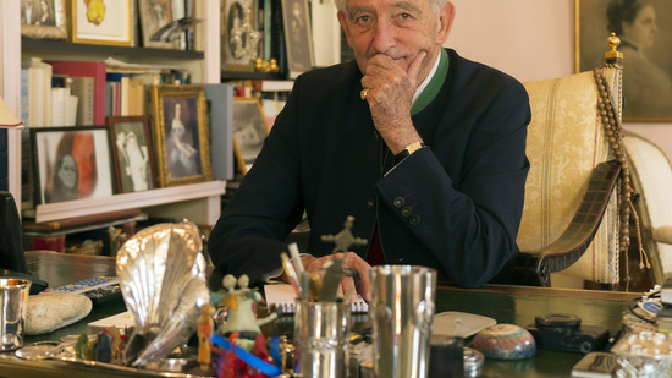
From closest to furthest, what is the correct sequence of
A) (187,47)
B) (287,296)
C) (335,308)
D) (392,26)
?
(335,308) < (287,296) < (392,26) < (187,47)

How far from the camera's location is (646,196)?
407cm

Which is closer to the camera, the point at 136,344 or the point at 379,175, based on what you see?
the point at 136,344

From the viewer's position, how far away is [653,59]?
19.9ft

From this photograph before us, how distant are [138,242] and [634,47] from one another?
5.45 meters

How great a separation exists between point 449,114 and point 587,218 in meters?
0.86

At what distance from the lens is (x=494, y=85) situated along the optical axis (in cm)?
208

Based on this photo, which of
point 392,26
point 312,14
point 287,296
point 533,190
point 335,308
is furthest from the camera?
point 312,14

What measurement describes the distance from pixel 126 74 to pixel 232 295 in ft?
9.80

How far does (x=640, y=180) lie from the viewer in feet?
13.2

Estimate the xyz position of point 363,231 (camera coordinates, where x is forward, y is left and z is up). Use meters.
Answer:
(2.05, -0.06, -0.09)

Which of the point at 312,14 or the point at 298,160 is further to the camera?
the point at 312,14

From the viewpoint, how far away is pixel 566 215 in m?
2.94

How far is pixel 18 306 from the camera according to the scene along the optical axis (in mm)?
1265

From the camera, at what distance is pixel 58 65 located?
143 inches

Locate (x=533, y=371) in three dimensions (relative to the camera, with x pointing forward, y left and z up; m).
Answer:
(1.17, -0.24, -0.22)

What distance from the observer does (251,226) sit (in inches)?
78.9

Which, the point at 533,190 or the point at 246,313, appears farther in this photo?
the point at 533,190

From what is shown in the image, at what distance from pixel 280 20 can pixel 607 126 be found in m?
2.38

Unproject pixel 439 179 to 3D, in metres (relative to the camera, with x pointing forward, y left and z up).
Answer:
(1.77, -0.19, 0.02)

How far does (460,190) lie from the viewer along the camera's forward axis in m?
1.96

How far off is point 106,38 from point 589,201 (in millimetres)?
1942

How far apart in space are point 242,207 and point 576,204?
4.05 ft
